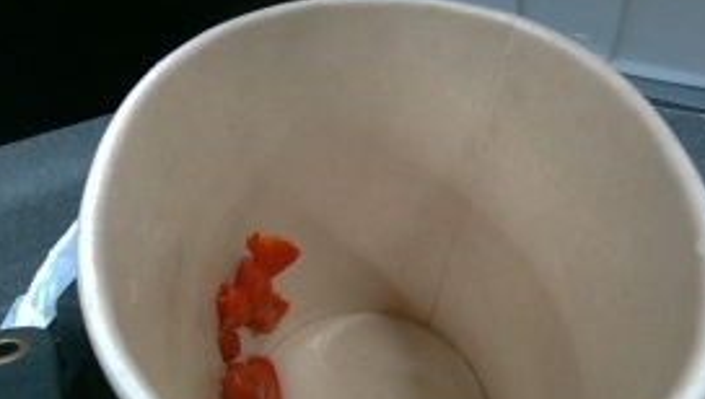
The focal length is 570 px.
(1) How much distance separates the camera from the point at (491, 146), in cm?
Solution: 12.2 centimeters
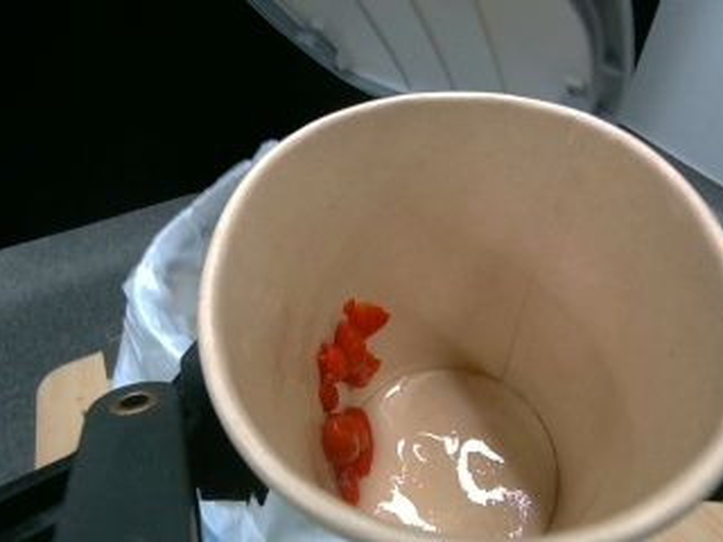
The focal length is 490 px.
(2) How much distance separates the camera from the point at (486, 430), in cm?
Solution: 16.0 centimeters
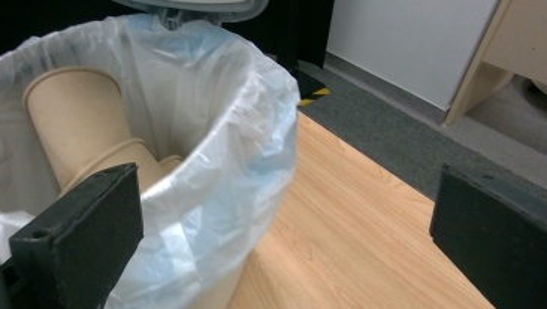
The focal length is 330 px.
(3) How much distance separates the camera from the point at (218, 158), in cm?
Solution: 16.8 centimeters
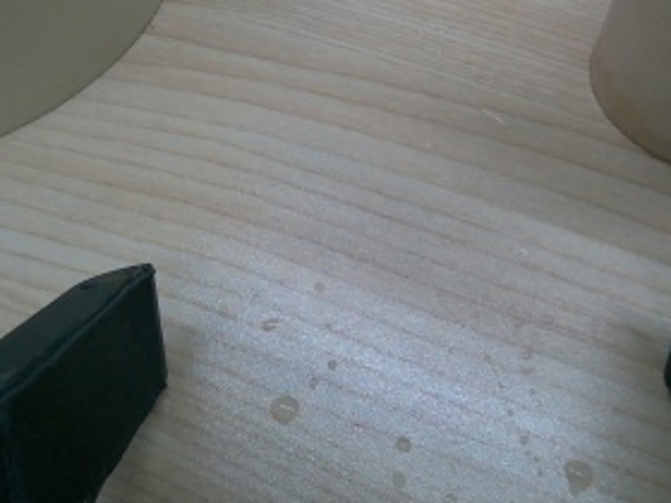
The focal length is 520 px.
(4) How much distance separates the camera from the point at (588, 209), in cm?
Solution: 11.0 centimeters
